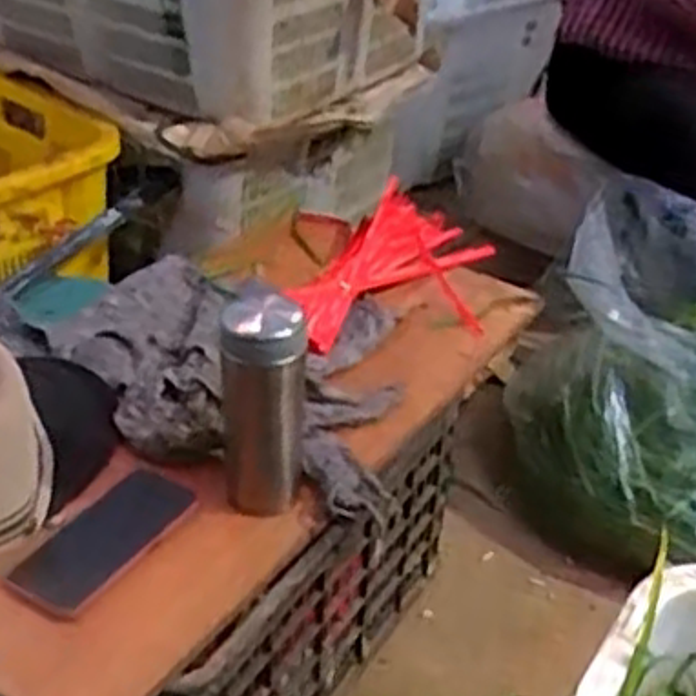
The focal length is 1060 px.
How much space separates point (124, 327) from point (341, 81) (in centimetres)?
54.7

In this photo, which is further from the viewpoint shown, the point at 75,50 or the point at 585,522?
the point at 75,50

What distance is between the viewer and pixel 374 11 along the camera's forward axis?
1506 mm

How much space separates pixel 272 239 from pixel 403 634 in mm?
535

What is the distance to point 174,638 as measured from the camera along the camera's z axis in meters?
0.84

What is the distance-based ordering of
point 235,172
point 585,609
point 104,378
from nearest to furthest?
point 104,378, point 585,609, point 235,172

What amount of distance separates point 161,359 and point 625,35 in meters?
1.04

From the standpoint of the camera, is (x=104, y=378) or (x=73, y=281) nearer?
(x=104, y=378)

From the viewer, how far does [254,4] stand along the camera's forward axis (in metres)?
1.26

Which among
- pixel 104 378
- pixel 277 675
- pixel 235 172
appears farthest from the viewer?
pixel 235 172

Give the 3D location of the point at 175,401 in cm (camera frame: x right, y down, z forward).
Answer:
(-16.5, 5.1, 102.2)

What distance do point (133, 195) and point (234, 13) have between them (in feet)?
1.03

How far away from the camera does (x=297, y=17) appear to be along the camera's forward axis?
1.39 metres

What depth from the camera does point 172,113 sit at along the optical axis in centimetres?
144.5

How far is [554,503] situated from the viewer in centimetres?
136.6

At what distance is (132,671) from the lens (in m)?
0.82

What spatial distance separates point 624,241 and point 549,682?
27.93 inches

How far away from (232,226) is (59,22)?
0.38m

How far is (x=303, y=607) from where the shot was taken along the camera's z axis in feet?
3.17

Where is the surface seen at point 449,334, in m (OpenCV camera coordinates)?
(0.116, -0.016, 1.225)

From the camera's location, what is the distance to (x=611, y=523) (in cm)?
131.0

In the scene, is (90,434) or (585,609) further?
(585,609)

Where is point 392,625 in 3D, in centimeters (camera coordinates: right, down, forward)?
(5.2, 32.4, 124.2)
